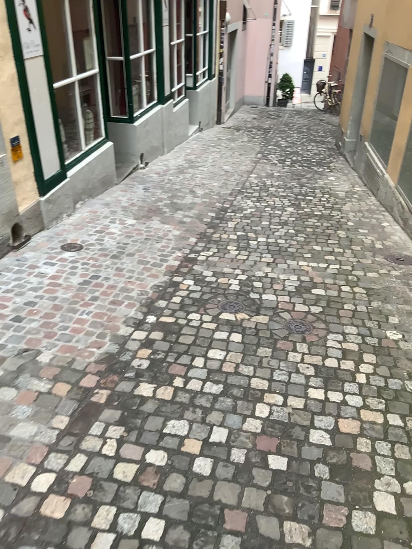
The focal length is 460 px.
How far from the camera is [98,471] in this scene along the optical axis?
6.18 ft

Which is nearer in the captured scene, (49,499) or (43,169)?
(49,499)

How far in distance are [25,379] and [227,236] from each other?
2.55m

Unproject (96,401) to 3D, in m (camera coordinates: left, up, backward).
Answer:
(0.54, -0.66, -2.27)

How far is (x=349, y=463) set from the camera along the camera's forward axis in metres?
1.97

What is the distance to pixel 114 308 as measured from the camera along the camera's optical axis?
121 inches

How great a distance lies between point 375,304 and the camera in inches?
128

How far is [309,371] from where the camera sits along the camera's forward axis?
8.37 feet

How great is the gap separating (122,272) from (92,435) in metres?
1.69

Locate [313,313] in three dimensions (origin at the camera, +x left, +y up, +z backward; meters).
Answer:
(-0.74, -0.31, -3.13)

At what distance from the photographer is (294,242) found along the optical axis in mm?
4359

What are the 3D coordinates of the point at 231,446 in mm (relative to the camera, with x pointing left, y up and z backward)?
(-119, -795, -2043)

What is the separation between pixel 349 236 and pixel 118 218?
233 centimetres

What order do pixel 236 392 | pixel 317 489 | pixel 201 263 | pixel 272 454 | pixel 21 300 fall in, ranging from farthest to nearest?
pixel 201 263 > pixel 21 300 > pixel 236 392 > pixel 272 454 > pixel 317 489

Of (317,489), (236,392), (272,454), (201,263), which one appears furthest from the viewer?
(201,263)

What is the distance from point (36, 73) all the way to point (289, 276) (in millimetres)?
2637

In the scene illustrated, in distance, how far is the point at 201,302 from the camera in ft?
10.6

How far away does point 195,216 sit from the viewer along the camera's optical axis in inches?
193

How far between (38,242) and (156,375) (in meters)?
2.05

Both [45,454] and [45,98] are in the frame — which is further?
[45,98]

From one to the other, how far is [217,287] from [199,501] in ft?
6.06

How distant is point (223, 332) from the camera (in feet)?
9.48
